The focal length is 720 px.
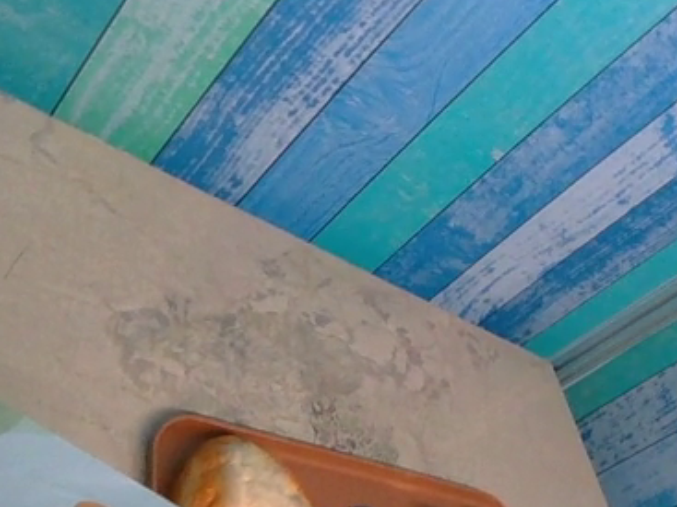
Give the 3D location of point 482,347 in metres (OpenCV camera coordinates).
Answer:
(0.172, 0.113, 0.859)

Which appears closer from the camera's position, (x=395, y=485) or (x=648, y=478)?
(x=395, y=485)

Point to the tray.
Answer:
[379, 504]

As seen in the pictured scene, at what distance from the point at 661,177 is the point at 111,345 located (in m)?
0.610

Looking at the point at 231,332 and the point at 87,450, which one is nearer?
the point at 87,450

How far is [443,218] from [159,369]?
1.275 feet

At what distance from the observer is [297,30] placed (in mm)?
599

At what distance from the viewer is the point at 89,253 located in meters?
0.519

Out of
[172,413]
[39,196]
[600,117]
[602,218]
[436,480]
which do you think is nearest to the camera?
[172,413]

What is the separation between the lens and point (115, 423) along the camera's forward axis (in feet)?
1.459

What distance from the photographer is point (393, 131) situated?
687mm

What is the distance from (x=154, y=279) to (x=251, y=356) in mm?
97

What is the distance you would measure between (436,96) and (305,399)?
299mm

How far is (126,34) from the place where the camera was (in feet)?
1.881

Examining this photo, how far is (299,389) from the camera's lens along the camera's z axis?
0.585 metres

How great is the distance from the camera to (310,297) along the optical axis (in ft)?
2.217

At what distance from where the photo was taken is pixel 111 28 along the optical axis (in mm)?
567

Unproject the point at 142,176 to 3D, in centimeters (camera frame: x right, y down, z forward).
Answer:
(-16.6, -6.5, 61.7)
